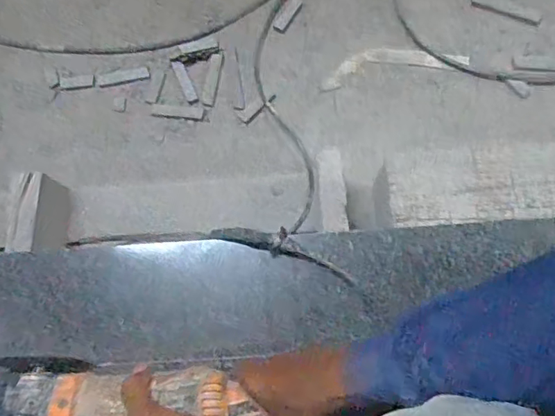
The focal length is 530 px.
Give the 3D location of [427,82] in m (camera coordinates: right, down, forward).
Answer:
(0.235, -0.198, 0.825)

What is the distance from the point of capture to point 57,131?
824 mm

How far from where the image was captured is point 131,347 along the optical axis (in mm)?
600

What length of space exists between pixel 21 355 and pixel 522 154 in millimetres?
648

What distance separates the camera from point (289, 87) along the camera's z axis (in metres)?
0.829

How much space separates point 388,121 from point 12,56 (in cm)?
61.4

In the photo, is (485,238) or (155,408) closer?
(155,408)

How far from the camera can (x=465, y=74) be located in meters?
0.818

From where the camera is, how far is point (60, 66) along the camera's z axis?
0.848 m

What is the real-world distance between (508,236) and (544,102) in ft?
0.986

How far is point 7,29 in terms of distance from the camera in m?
0.860

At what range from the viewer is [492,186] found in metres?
0.652

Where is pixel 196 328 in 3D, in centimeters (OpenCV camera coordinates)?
(-9.3, 13.9, 60.6)

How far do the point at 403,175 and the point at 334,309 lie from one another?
190 millimetres

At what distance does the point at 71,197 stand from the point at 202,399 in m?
0.424

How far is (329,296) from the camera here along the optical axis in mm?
604

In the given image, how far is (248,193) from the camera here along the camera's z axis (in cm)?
78.7

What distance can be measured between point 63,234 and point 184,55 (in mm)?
338

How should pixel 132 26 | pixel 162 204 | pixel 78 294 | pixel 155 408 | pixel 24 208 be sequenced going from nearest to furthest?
pixel 155 408 → pixel 78 294 → pixel 24 208 → pixel 162 204 → pixel 132 26

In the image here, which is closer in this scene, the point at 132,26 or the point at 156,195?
the point at 156,195

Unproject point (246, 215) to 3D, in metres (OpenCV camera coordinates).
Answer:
(-0.046, 0.012, 0.779)

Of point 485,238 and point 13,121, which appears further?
point 13,121

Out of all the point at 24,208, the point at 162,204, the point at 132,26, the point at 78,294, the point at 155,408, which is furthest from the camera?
the point at 132,26
